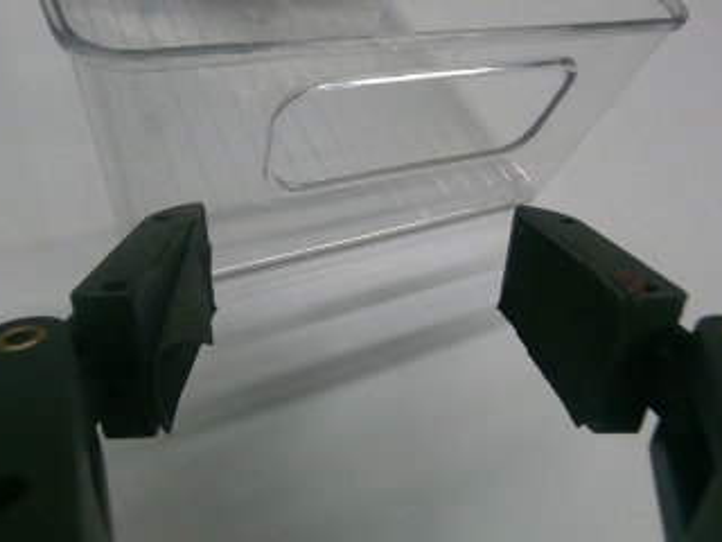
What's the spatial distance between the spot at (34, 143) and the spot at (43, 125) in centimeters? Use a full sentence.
From the spot at (34, 143) to the spot at (43, 125) it is 0.9 cm.
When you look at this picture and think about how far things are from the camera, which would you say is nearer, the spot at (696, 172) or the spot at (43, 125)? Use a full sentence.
Of the spot at (696, 172) and the spot at (43, 125), the lower depth value goes to the spot at (43, 125).
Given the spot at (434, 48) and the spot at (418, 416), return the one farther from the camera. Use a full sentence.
Between the spot at (434, 48) and the spot at (418, 416), the one lying at greater depth is the spot at (418, 416).
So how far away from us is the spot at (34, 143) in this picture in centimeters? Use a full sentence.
The picture puts the spot at (34, 143) at a depth of 15.9 cm.
